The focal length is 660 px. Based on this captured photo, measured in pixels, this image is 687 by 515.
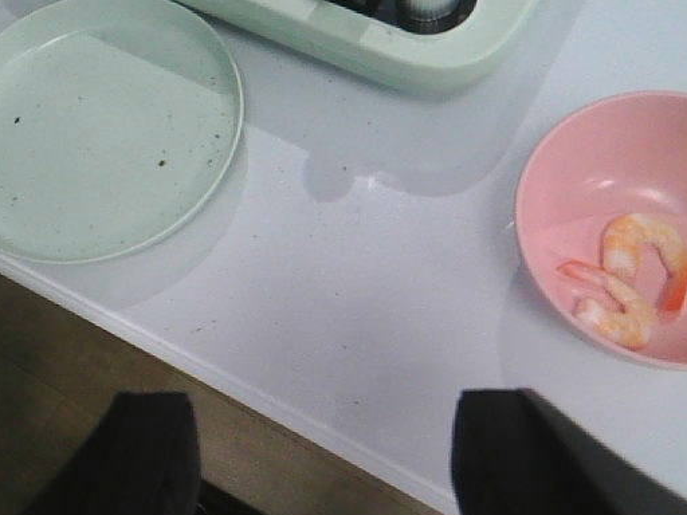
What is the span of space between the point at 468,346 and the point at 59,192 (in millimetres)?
252

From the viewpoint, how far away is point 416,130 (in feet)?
1.291

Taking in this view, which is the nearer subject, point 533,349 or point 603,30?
point 533,349

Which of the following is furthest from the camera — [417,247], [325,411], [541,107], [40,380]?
[40,380]

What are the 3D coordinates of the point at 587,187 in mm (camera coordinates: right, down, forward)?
(126, -36, 352)

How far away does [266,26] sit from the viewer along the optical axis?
14.64 inches

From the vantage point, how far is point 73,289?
368 mm

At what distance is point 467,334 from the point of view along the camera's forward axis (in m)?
0.349

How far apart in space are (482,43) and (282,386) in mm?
203

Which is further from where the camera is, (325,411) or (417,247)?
(417,247)

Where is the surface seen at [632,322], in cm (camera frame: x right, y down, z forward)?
(13.7, 3.1, 32.4)

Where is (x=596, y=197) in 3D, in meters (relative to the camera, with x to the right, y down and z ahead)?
(0.132, -0.031, 0.354)

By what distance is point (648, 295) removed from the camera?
0.341 m

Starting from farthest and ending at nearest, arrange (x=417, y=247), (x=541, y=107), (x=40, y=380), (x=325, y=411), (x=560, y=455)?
(x=40, y=380) → (x=541, y=107) → (x=417, y=247) → (x=325, y=411) → (x=560, y=455)

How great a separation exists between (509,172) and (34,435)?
1022mm

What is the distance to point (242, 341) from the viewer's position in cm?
35.3

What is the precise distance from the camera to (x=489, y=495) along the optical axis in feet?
0.307

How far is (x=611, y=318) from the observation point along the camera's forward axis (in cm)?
32.3

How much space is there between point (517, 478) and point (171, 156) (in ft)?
1.107

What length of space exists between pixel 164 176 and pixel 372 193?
12.3 centimetres

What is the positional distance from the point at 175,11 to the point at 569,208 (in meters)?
0.262

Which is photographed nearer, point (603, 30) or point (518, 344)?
point (518, 344)

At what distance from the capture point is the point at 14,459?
110.0 cm
